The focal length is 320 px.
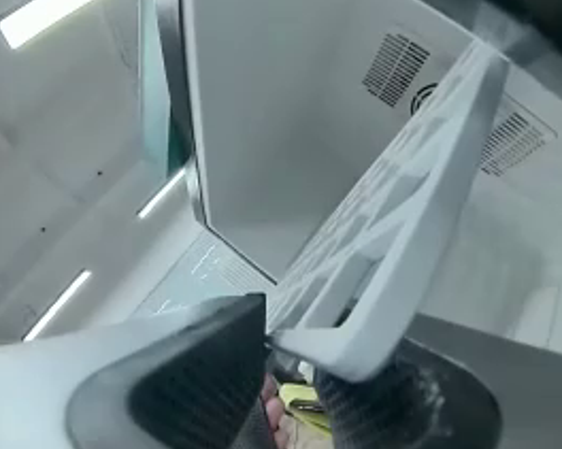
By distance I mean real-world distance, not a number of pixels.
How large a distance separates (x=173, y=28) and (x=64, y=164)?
3558mm

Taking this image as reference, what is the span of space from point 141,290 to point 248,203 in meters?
4.040

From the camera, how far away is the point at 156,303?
394.5cm

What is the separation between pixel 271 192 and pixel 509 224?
310 mm

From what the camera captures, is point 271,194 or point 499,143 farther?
point 271,194

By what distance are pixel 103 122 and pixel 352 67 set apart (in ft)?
11.112

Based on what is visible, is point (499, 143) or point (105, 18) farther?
point (105, 18)

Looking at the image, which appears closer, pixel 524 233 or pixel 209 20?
pixel 209 20

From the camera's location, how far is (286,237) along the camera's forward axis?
0.401 m

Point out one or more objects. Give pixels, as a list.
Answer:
- shelf (409, 196)

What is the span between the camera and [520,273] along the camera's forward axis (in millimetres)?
389

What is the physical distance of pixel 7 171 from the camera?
239.2 cm

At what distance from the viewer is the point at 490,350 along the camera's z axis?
0.228ft

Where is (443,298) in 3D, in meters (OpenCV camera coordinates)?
(0.206, 0.103, 0.399)

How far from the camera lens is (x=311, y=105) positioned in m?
0.381

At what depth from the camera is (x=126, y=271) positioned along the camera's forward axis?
4.007 metres

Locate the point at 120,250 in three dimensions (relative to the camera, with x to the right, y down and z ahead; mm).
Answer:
(-2052, 392, 4052)

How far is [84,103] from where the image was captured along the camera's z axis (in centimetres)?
261.9
